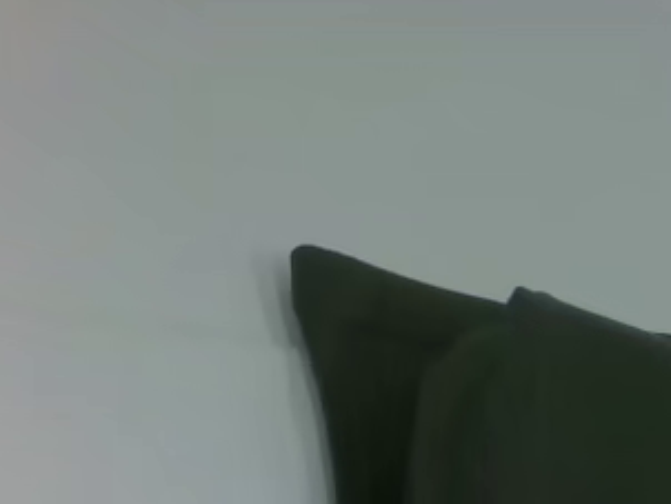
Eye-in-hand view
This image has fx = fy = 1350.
Operator: Which object has the greater depth, the spot at pixel (229, 158) or the spot at pixel (118, 482)?
Robot: the spot at pixel (229, 158)
Operator: What distance is there between the spot at pixel (338, 172) and the spot at pixel (509, 129)? Roughly is fine.
Robot: approximately 8 cm
Operator: Find the real distance, not the image one, between the spot at pixel (118, 482) and the spot at pixel (356, 109). Roughly is fine.
Robot: approximately 18 cm
Operator: Say the depth of the spot at pixel (543, 185). Roughly is fine.
Robot: approximately 43 cm
Operator: Roughly how far is the spot at pixel (589, 247) from the spot at pixel (229, 158) in the actual scene? Roughly is fine.
Robot: approximately 11 cm
Operator: Range to the spot at pixel (356, 109)? Roughly is fine.
Robot: approximately 42 cm
Operator: Is the spot at pixel (589, 247) less than 80 cm out from the lens?
Robot: yep
Operator: How far is the spot at pixel (338, 172) from me, looking through this camera? Roughly is fine.
Robot: approximately 39 cm
